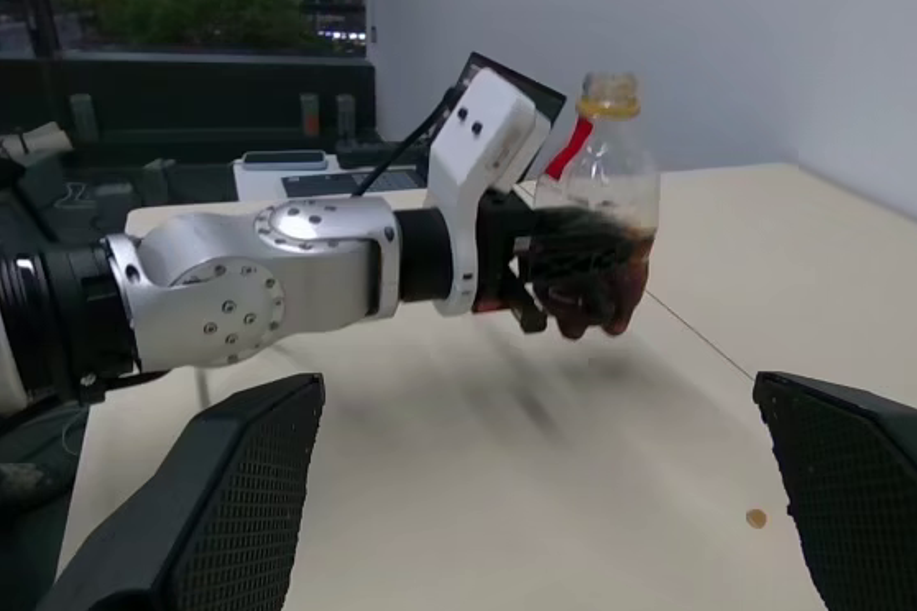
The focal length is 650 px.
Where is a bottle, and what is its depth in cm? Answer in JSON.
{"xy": [608, 184], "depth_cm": 34.7}
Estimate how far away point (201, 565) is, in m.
0.06
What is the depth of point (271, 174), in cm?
104.2
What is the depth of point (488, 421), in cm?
36.9
